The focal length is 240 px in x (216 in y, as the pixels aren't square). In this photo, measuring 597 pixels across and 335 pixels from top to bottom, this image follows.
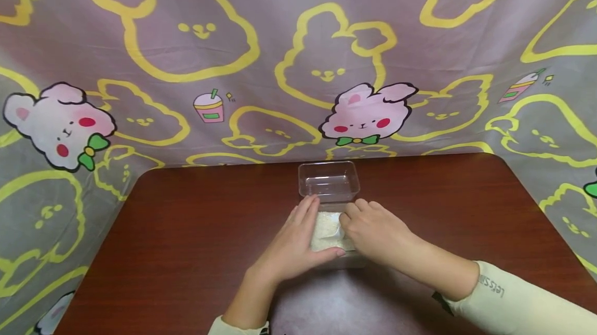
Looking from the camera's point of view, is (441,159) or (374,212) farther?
(441,159)

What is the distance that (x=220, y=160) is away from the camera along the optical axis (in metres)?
0.69

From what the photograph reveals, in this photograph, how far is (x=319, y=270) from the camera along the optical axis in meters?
0.49

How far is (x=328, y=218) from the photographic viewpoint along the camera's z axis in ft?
1.51

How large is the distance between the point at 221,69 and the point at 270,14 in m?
0.14

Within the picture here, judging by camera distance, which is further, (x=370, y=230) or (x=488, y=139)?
(x=488, y=139)

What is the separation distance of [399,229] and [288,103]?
311mm

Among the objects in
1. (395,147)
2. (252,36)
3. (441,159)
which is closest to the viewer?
(252,36)

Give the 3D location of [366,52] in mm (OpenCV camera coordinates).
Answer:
(109, -204, 390)

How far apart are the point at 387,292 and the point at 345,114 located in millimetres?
388

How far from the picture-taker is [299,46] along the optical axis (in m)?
0.36

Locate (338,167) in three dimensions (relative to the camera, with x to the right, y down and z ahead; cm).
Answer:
(10.6, 0.0, 64.9)

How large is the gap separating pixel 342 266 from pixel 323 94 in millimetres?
376

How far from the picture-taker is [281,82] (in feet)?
1.38

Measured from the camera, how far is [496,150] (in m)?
0.63

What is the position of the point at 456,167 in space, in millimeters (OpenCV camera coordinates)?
(447, -1, 681)

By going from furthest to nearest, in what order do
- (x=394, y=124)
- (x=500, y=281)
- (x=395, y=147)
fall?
1. (x=395, y=147)
2. (x=394, y=124)
3. (x=500, y=281)

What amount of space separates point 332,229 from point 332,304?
0.15 meters

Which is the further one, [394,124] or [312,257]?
[394,124]

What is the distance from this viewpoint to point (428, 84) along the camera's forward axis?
43.7 centimetres

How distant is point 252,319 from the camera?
0.35 m

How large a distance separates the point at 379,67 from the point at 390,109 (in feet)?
0.36

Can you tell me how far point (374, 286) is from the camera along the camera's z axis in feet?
1.52
